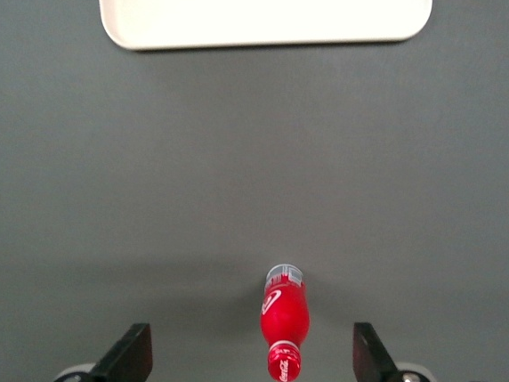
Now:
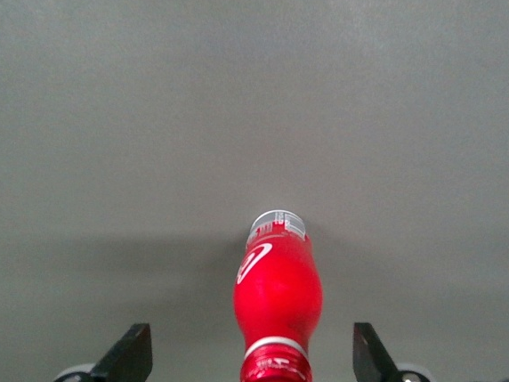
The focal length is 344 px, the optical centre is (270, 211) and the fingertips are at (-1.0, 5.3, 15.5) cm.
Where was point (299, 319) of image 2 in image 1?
[294, 334]
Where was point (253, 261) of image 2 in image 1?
[271, 301]
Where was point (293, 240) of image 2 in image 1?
[293, 287]
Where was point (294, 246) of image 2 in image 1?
[294, 291]
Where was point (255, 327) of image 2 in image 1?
[273, 336]
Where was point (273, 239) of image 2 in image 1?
[282, 287]
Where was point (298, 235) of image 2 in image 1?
[296, 283]
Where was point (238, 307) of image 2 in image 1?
[264, 327]
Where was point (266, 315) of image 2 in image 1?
[278, 330]
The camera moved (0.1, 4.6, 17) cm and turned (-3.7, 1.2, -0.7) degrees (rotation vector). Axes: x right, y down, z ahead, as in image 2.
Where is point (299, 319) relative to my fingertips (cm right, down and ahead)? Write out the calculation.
Same point in image 1: (294, 334)
Lens distortion: small
With the camera's turn undone = (294, 334) rotated by (3.7, -1.2, 0.7) degrees = (285, 310)
Disparity in x = 285 - 299 = -14 px
Pixels from centre = 285 - 270 = 15 px
Depth = (focal length * move right - pixels from centre * move ahead) / disparity = (344 * 0.1 - 15 * 17) / (-14) = (34.4 - 255) / (-14) = -220.6 / (-14) = 15.8 cm
Right of the camera = (x - centre x) * depth / focal length = (299 - 270) * 15.8 / 344 = 1.3 cm
Down from the camera = (y - centre y) * depth / focal length = (319 - 211) * 15.8 / 344 = 5.0 cm
Offset = (right, down, depth) - fingertips = (1.3, 5.0, 15.8) - (-1.0, 5.3, 15.5) = (2.3, -0.3, 0.3) cm
Between the fingers? maybe
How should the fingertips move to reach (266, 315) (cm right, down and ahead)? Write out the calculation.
Same point in image 1: (278, 330)
Lens distortion: small
With the camera's turn undone = (278, 330) rotated by (3.7, -1.2, 0.7) degrees = (269, 306)
Disparity in y = 306 - 315 = -9 px, too small to triangulate
Depth by eye ~ 16.3 cm
Right of the camera = (x - centre x) * depth / focal length = (266 - 270) * 16.3 / 344 = -0.2 cm
Down from the camera = (y - centre y) * depth / focal length = (315 - 211) * 16.3 / 344 = 4.9 cm
Offset = (right, down, depth) - fingertips = (-0.2, 4.9, 16.3) - (-1.0, 5.3, 15.5) = (0.8, -0.4, 0.8) cm
Between the fingers? maybe
